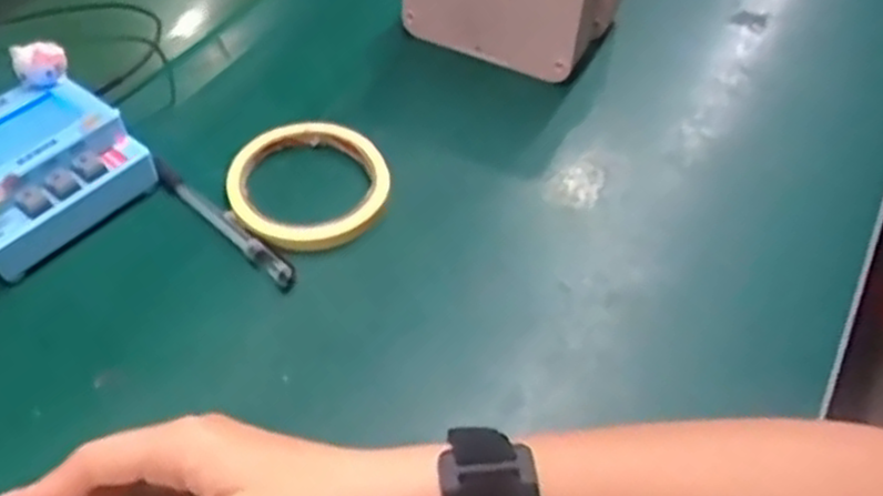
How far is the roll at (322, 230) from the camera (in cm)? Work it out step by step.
Opposite edges: (224, 186), (390, 186)
Real span ~ 9.7 cm
Span in pixels = 390 - 224 = 166 px
Focal length ~ 820 px
Depth = focal length * real span / span in pixels = 820 * 9.7 / 166 = 47.9 cm
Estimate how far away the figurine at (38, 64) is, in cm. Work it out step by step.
Opposite edges: (11, 64), (67, 64)
Real span ~ 3.3 cm
Span in pixels = 67 - 11 = 56 px
Depth = focal length * real span / span in pixels = 820 * 3.3 / 56 = 48.3 cm
